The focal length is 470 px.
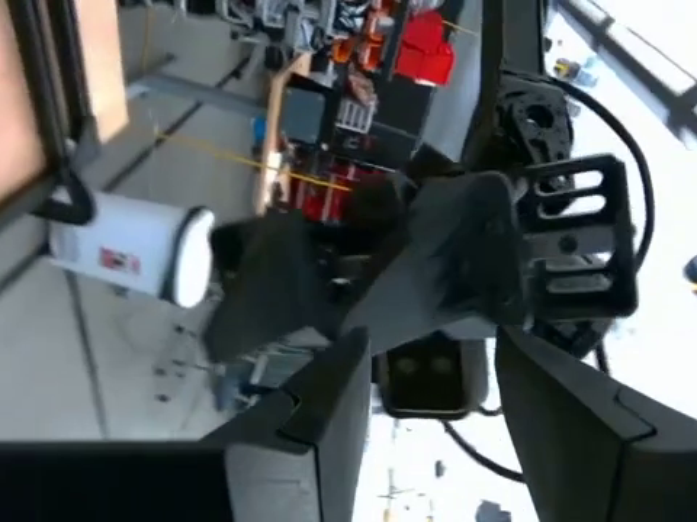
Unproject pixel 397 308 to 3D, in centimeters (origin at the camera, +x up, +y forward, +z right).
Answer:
(-1.3, 13.3, 1.4)

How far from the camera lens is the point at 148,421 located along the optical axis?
396.4cm

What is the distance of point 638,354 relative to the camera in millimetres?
2556

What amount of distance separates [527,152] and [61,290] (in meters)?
2.499

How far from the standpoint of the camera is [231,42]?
3.572m

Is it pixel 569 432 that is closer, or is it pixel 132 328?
pixel 569 432

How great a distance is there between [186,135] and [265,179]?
47.38 inches

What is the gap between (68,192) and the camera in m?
0.616

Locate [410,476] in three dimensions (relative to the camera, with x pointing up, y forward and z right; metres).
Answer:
(-1.381, 2.953, 0.400)

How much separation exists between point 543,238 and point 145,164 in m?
2.966

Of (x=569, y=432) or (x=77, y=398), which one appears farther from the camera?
(x=77, y=398)

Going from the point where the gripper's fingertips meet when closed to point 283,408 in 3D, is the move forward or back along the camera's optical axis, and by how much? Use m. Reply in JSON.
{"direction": "back", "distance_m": 0.041}

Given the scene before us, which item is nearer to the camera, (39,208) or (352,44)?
(39,208)

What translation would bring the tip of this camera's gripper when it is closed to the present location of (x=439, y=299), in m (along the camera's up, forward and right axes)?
(0.007, 0.038, 0.010)

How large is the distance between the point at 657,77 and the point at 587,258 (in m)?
2.938

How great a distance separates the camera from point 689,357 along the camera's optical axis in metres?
2.349

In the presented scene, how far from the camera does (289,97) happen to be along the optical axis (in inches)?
85.14

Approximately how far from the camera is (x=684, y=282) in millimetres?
2414

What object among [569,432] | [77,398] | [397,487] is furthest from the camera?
[397,487]

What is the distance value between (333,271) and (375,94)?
4.904m

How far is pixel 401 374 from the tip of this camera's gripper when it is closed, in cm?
12.3

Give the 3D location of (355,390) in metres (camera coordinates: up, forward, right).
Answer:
(-0.022, 0.080, 0.001)

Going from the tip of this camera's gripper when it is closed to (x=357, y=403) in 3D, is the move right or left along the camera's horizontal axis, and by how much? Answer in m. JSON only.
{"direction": "left", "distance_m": 0.017}

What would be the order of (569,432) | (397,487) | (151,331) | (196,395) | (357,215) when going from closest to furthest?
(569,432), (357,215), (397,487), (151,331), (196,395)

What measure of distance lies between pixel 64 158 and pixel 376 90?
14.874 ft

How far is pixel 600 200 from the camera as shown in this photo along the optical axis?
0.167 metres

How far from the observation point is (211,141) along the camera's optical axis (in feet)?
12.090
